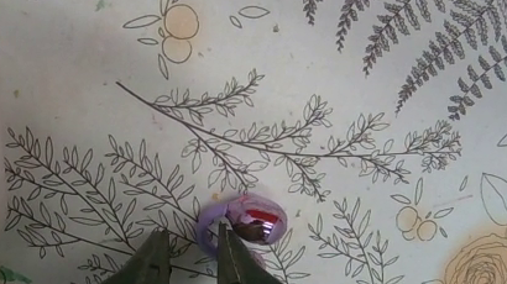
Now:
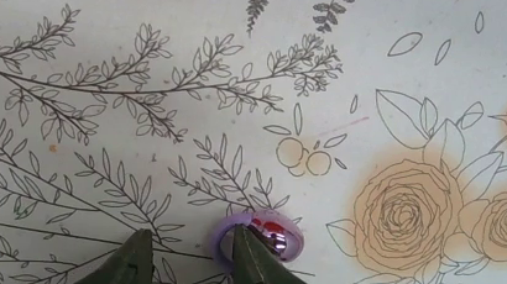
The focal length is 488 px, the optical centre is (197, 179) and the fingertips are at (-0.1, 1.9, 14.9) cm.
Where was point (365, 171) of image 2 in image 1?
[460, 240]
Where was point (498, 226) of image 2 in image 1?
out of view
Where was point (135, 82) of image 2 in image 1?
[297, 145]
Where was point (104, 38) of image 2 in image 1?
[279, 103]
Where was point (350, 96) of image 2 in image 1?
[462, 176]
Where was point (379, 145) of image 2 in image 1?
[475, 219]
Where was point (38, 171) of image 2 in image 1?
[198, 215]
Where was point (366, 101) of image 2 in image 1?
[473, 182]
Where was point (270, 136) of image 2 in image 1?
[394, 203]
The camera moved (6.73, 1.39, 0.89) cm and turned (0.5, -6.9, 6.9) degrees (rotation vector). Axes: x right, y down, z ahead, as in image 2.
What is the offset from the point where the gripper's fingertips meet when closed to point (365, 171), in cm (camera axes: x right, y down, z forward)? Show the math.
Match in image 1: (460, 240)
Lens distortion: small
With the camera's turn undone = (460, 240) rotated by (-0.5, 6.9, -6.9) degrees = (548, 211)
Parallax in x = 548 - 365 = 183 px
Pixels from centre = 548 - 197 = 351 px
Depth = (focal length × move right - pixels from centre × move ahead) / parallax = (488 × 6.73 - 351 × 0.89) / 183 = (3284.24 - 312.39) / 183 = 2971.85 / 183 = 16.2 cm
Right of the camera = (x - centre x) × depth / focal length = (365 - 197) × 16.2 / 488 = 5.6 cm
Down from the camera = (y - centre y) × depth / focal length = (171 - 179) × 16.2 / 488 = -0.3 cm
Offset = (right, down, depth) - fingertips = (5.6, -0.3, 16.2) - (-0.1, 1.9, 14.9) = (5.7, -2.2, 1.3) cm
Between the fingers? no
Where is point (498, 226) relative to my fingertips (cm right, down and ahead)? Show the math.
Match in image 1: out of view, so can't triangulate
Depth ≈ 17.2 cm
Right of the camera ≈ 10.8 cm
Down from the camera ≈ 1.7 cm
Offset = (right, down, depth) - fingertips = (10.8, 1.7, 17.2) - (-0.1, 1.9, 14.9) = (10.9, -0.2, 2.3) cm
Between the fingers? no
